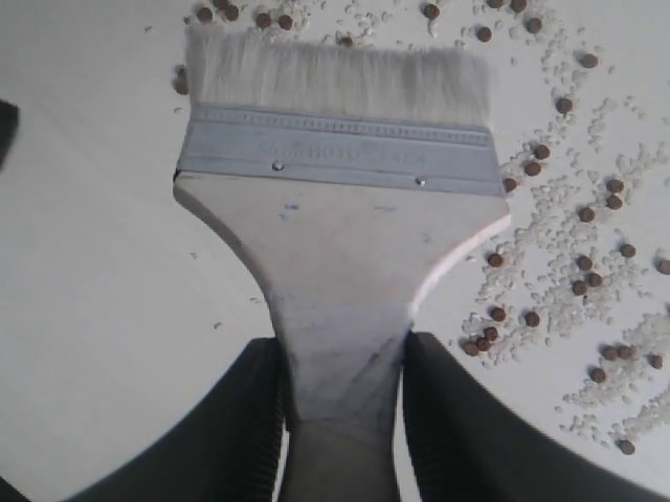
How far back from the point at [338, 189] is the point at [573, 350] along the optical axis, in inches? The point at [573, 350] sits 7 inches further back.
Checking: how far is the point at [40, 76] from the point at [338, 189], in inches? Somewhere around 10 inches.
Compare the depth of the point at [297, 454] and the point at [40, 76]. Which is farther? The point at [40, 76] is deeper.
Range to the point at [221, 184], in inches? It's about 5 inches away.
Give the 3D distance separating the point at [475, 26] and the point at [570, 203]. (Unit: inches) approx 4 inches
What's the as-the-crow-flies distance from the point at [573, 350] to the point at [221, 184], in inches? 10 inches or so.
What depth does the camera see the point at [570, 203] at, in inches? About 11 inches from the camera.
